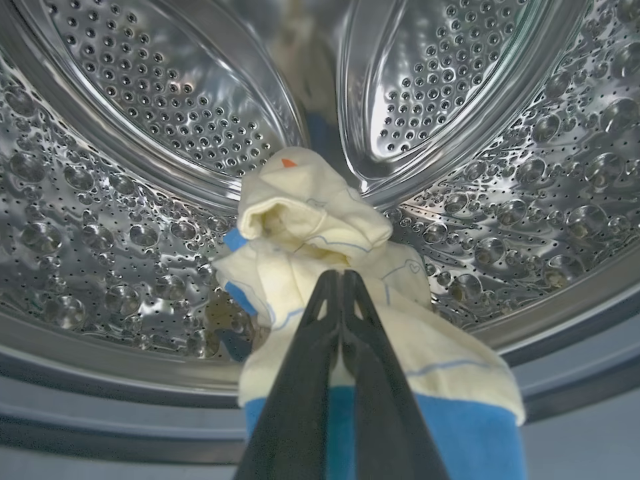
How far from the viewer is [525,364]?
0.148 m

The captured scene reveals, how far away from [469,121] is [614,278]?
0.269 metres

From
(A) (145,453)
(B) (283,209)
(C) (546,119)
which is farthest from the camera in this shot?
(C) (546,119)

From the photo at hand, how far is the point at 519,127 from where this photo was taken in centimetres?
31.3

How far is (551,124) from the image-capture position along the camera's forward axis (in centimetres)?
28.4

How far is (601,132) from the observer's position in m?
0.243

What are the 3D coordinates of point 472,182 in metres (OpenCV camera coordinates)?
(0.164, -0.062, 0.340)

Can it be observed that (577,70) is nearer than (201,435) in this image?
No

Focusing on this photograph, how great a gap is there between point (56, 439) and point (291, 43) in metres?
0.306

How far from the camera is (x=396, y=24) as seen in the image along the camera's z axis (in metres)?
0.288

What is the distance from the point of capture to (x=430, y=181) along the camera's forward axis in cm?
38.0

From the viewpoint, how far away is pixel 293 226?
0.216m

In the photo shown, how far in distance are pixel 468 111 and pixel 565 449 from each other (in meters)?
0.330

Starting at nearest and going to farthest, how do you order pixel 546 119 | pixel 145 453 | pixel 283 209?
pixel 145 453
pixel 283 209
pixel 546 119

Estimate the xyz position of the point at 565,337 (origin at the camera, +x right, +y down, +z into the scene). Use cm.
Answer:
(11.1, 4.4, 14.0)

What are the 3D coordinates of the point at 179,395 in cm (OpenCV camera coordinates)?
(-6.8, 7.5, 16.3)

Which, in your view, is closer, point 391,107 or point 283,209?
point 283,209

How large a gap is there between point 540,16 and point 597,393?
329 mm

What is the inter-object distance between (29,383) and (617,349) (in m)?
0.236

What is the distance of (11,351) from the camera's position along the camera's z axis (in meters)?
0.133

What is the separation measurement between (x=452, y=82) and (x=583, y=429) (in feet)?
1.068

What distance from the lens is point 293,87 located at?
0.318 m

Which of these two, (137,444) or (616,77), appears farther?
(616,77)
